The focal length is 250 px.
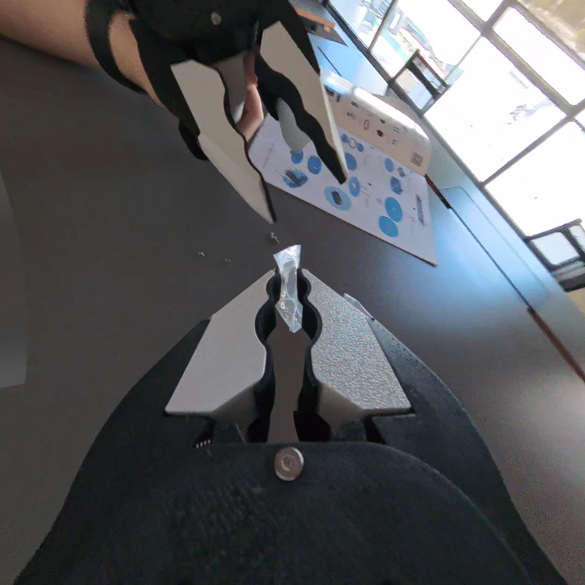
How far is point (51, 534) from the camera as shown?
0.045m

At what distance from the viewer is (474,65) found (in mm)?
2653

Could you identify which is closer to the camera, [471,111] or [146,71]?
[146,71]

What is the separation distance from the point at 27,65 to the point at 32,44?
0.090ft

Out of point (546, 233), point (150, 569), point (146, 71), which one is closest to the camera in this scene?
point (150, 569)

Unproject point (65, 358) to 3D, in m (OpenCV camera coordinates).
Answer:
(-0.135, 0.039, 0.146)

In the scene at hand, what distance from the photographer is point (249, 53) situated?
171mm

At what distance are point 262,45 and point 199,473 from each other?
215 millimetres

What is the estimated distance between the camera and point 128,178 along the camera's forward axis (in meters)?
0.214

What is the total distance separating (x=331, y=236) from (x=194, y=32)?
194 millimetres

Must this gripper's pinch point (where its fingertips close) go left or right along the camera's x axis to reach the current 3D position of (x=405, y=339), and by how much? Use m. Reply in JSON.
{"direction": "right", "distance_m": 0.120}

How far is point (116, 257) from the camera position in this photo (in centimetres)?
18.2

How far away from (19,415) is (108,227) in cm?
12.9

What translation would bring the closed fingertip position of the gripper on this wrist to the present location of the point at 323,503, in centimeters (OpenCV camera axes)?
(0.7, 5.2, -10.8)

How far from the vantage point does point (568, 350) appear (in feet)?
1.234

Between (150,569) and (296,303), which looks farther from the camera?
(296,303)

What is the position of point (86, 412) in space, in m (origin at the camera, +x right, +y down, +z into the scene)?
(-0.116, 0.068, 0.139)

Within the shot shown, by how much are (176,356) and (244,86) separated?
20.4cm

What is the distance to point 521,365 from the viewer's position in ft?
1.027

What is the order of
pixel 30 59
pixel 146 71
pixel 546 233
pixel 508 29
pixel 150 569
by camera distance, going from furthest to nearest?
pixel 508 29 > pixel 546 233 > pixel 30 59 > pixel 146 71 > pixel 150 569

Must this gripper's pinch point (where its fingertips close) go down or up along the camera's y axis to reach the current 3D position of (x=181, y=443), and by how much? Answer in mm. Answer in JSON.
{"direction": "down", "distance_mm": 48}

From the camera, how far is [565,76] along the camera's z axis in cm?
220.2

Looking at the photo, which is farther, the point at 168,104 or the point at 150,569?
the point at 168,104

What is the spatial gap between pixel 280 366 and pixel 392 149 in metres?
0.430

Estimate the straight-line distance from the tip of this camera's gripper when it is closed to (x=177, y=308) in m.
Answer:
0.093

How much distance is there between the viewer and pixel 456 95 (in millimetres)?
2848

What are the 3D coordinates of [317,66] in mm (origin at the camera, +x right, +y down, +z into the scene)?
(16, -145, 157)
